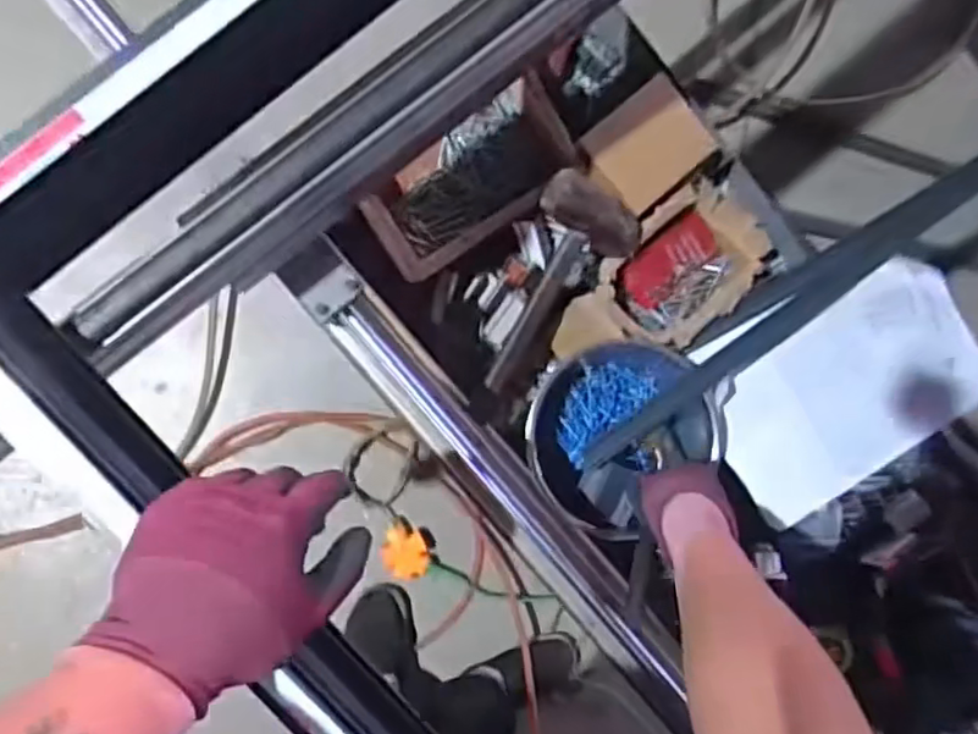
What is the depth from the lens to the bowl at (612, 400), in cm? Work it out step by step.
Edge pixels: (546, 495), (692, 365)
Real size across the view ≈ 22.2 cm
Size in pixels = sqrt((692 - 546)^2 + (495 - 365)^2) = 195 px
Focal length ≈ 770 px
Depth = focal length * real size / size in pixels = 770 * 22.2 / 195 = 87.7 cm
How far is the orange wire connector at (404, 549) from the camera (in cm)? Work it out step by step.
Edge pixels: (403, 518), (403, 581)
Real size across the view ≈ 11.7 cm
Size in pixels = 581 - 518 = 63 px
Depth = focal length * real size / size in pixels = 770 * 11.7 / 63 = 143.0 cm
